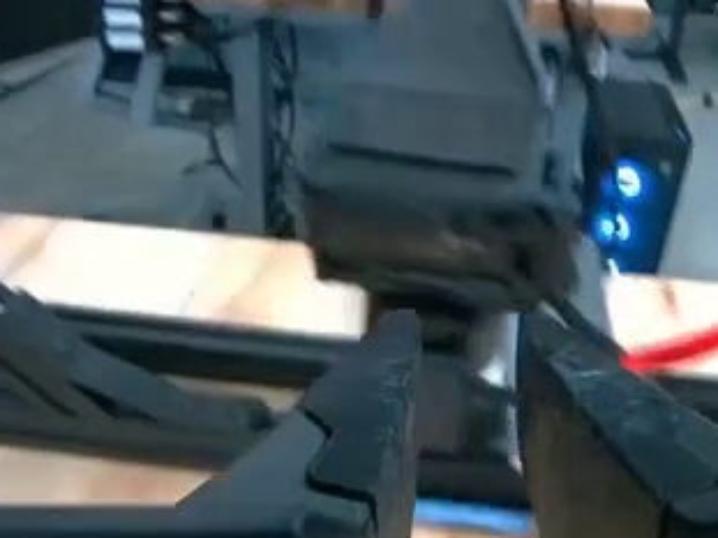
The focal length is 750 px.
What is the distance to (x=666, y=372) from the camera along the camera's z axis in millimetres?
329

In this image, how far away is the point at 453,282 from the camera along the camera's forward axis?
0.805 feet

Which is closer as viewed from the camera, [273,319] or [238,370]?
[238,370]

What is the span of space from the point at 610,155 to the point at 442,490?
1394 mm

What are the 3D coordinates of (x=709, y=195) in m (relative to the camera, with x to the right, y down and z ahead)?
(1.193, -0.251, 2.467)

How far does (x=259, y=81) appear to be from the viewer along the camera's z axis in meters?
1.353

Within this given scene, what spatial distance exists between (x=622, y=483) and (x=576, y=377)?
0.051 feet

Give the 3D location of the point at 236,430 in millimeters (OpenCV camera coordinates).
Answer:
(-47, 62, 299)

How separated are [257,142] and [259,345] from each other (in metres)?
1.092

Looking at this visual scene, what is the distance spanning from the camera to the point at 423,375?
266mm

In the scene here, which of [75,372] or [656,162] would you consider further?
[656,162]

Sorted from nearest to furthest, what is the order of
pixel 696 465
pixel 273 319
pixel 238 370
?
pixel 696 465 → pixel 238 370 → pixel 273 319

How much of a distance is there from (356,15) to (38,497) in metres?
1.121

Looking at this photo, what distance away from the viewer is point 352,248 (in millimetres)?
241

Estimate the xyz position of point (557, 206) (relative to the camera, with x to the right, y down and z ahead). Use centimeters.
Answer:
(6.1, -1.9, 22.7)

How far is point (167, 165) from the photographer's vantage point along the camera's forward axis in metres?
2.551

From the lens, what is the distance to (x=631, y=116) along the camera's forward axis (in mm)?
1644

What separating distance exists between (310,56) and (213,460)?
1.217 meters

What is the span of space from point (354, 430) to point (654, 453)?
27 millimetres

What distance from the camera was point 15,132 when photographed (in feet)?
9.116

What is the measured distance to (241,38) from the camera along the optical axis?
133.7cm

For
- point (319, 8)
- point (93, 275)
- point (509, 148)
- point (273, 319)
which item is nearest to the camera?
point (509, 148)

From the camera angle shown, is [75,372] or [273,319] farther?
[273,319]
